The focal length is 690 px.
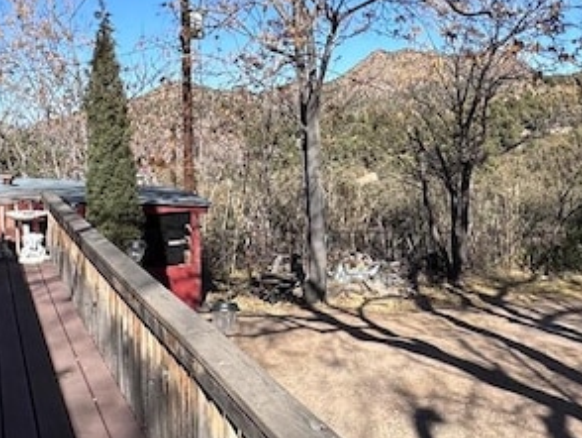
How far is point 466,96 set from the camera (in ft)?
49.8

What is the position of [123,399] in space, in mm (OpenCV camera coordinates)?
(-781, 842, 3443)

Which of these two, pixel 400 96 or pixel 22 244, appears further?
pixel 400 96

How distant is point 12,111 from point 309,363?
16027mm

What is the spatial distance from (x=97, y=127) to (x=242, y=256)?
220 inches

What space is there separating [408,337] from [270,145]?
7.94m

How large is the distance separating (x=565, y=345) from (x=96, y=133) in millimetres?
8147

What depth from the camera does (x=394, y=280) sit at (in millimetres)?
15070

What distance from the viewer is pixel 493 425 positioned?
6563 millimetres

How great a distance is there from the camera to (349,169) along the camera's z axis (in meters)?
18.4

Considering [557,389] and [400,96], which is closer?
[557,389]

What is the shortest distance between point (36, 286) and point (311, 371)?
3.31 m

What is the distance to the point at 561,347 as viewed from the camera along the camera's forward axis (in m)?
9.03

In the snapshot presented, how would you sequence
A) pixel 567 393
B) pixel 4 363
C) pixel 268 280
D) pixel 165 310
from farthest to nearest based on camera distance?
1. pixel 268 280
2. pixel 567 393
3. pixel 4 363
4. pixel 165 310

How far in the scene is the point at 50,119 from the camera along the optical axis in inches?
818

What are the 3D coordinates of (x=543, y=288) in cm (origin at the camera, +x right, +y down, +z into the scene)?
(547, 149, 1469)

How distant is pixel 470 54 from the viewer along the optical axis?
48.1ft

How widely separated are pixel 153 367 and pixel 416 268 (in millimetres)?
14090

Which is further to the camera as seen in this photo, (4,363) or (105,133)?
(105,133)

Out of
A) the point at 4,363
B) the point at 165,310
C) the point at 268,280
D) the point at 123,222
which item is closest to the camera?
the point at 165,310

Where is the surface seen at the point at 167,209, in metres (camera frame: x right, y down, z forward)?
(-2.17, -0.21, 12.53)

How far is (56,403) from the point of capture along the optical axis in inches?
137

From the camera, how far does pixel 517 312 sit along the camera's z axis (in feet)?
39.2
